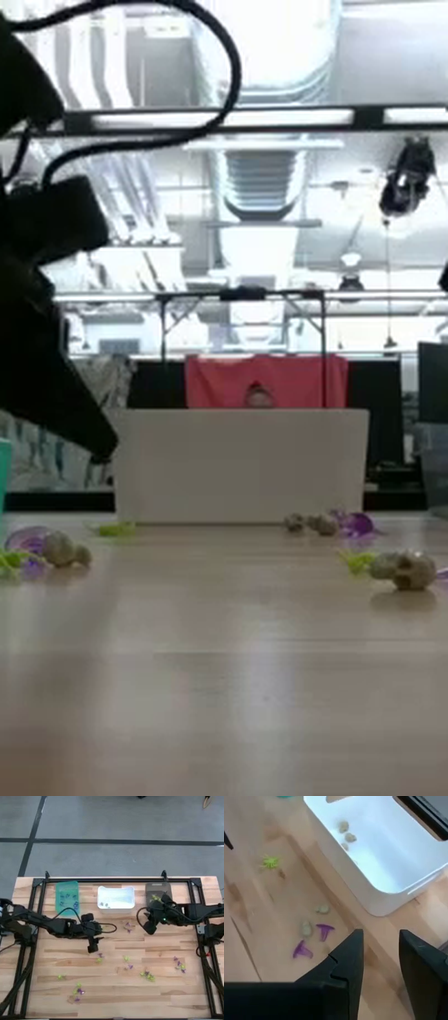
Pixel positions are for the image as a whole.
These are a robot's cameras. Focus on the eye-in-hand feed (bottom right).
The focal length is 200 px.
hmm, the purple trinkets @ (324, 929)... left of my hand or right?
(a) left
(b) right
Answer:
(a) left
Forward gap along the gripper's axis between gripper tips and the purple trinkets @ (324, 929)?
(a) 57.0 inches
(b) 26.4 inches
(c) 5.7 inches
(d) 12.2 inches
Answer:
(c) 5.7 inches
